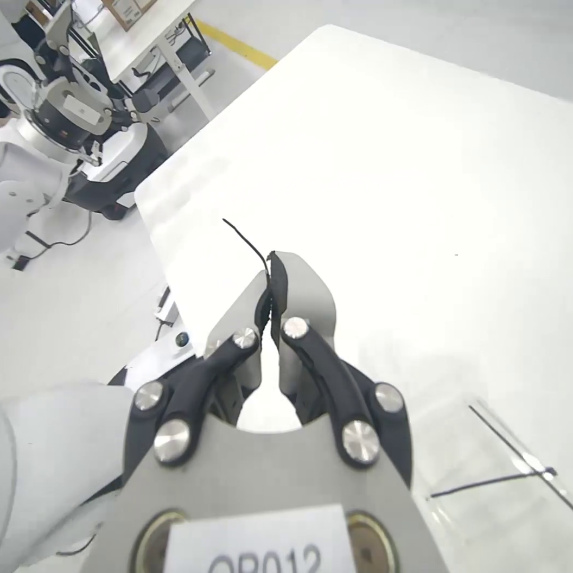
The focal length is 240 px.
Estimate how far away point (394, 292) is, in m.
0.303
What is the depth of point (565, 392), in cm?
21.9
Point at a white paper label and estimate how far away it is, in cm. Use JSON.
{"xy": [308, 540], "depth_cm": 4.3}
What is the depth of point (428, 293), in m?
0.287
